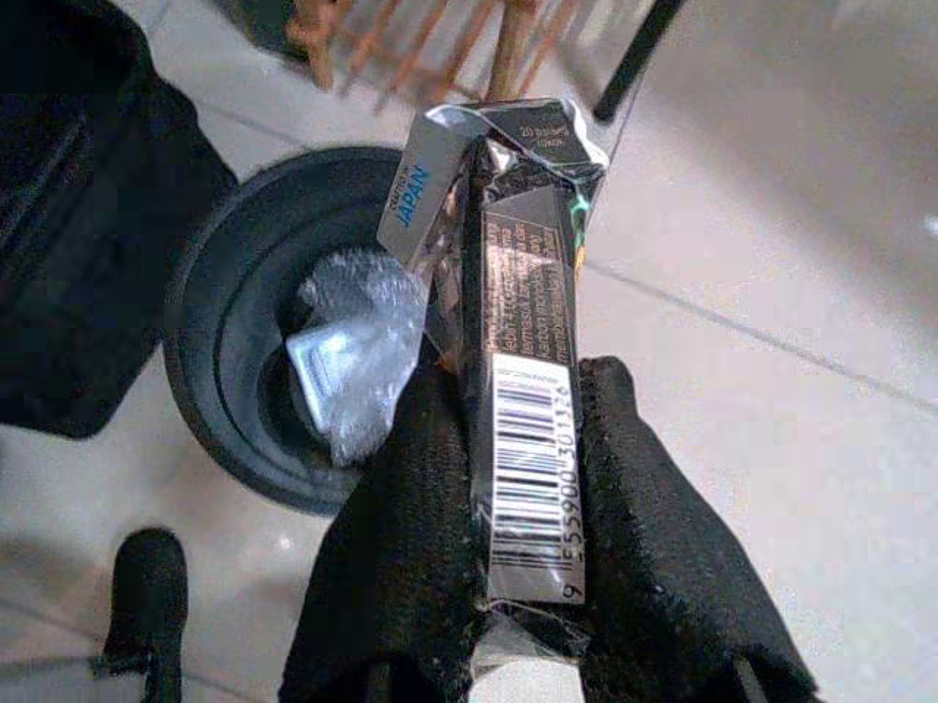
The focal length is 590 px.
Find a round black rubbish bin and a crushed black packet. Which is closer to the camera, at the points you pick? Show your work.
Round black rubbish bin: at (314, 205), depth ≈ 43.6 cm
Crushed black packet: at (496, 183), depth ≈ 9.4 cm
Compare the depths: 9.4 < 43.6
Closer: crushed black packet
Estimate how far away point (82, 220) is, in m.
0.42
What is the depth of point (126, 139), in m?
0.43
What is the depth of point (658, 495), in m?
0.06
